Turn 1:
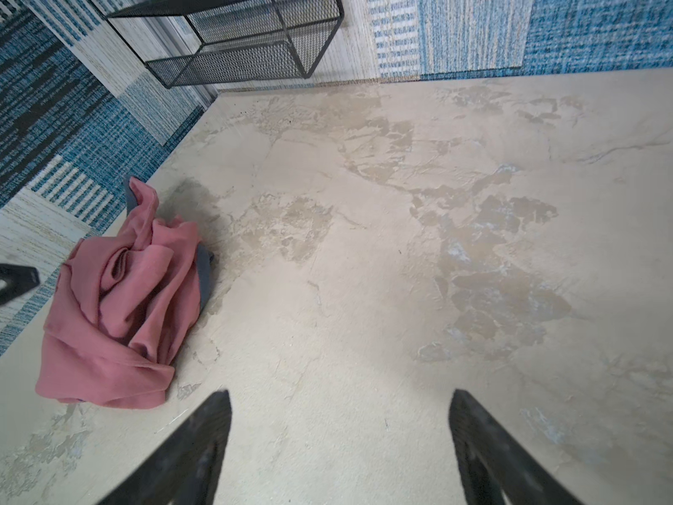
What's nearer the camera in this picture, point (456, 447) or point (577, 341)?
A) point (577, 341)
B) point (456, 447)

B

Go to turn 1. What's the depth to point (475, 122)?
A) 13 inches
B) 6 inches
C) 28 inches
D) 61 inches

A

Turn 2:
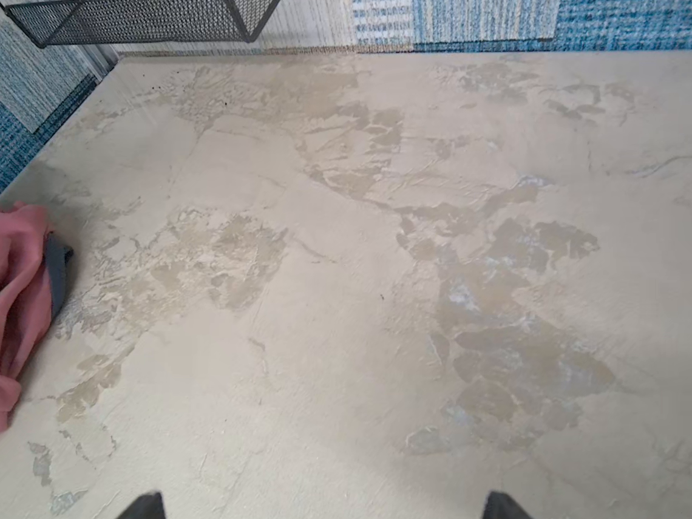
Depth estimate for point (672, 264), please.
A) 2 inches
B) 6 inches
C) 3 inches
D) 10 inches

D

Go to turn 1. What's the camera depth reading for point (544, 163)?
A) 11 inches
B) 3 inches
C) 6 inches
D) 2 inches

A

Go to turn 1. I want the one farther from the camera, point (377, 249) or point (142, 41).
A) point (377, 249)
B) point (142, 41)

B

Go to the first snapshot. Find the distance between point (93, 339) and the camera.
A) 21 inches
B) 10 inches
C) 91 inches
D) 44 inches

B

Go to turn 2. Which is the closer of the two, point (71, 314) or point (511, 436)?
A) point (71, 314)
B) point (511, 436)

B

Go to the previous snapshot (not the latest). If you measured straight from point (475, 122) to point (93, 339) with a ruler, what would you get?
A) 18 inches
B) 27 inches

A

